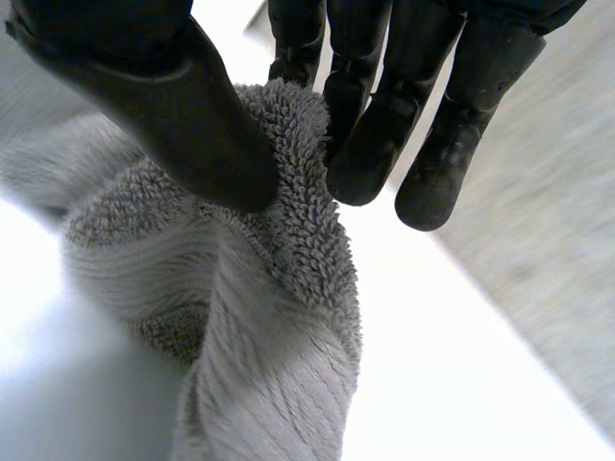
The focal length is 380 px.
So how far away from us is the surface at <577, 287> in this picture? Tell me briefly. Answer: Estimated at 529 millimetres.
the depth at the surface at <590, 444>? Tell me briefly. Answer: That's 458 millimetres.
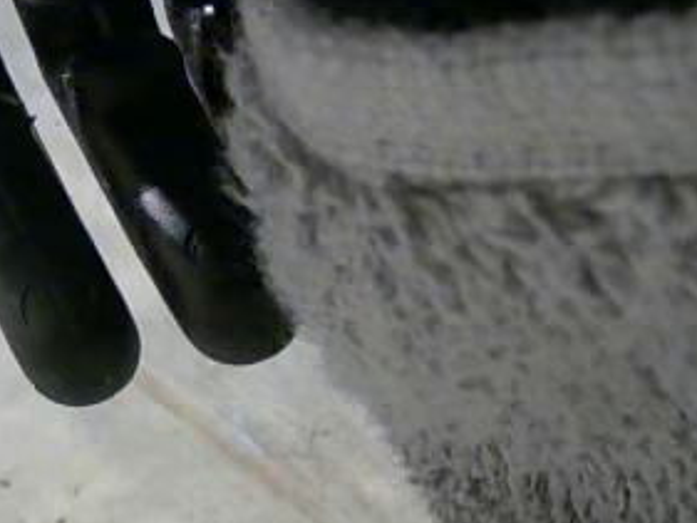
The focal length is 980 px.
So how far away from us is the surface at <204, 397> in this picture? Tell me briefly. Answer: Estimated at 798 millimetres.
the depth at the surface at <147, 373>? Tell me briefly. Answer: That's 813 millimetres.
